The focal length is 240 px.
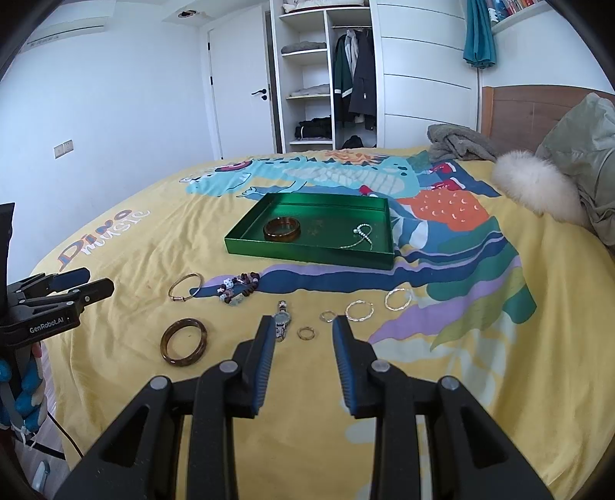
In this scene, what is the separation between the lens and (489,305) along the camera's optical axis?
23.5 cm

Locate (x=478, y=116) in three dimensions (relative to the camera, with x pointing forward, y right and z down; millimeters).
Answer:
(1049, 1185, -965)

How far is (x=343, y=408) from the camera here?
7.90 inches

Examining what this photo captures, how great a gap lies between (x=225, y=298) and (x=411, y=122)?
159.9 cm

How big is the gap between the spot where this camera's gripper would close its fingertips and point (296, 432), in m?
0.147

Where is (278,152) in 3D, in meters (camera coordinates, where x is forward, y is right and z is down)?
(2.118, -0.254, -1.033)

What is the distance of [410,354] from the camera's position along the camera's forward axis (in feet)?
0.753

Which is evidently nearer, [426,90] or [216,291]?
[216,291]

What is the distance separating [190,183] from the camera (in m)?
0.882

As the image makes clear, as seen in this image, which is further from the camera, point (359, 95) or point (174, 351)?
point (359, 95)

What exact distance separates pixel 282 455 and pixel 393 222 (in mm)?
455

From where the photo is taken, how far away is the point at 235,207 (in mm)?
617

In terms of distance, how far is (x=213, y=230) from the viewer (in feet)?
1.703

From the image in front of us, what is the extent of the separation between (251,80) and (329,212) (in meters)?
2.052

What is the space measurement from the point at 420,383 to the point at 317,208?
516mm

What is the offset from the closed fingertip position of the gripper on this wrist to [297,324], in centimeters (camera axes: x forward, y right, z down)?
(16.9, -1.0, 4.8)

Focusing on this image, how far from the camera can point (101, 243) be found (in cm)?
52.9

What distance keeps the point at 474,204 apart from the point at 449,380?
512 millimetres

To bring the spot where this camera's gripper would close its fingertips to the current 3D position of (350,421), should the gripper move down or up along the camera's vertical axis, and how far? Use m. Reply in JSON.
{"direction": "down", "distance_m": 0.123}

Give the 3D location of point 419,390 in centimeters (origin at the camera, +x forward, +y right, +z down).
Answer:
(6.5, 4.0, 4.6)

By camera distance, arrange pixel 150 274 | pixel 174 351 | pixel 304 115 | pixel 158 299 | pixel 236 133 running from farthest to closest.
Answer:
1. pixel 236 133
2. pixel 304 115
3. pixel 150 274
4. pixel 158 299
5. pixel 174 351

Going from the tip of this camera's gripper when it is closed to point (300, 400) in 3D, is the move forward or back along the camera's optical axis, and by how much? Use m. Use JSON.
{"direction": "forward", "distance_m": 0.085}

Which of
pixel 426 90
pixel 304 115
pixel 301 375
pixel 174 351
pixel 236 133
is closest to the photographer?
pixel 301 375

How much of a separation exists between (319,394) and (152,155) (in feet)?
7.664

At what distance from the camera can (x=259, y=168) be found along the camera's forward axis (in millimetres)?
925

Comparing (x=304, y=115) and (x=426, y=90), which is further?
(x=304, y=115)

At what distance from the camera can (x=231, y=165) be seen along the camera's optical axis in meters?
1.089
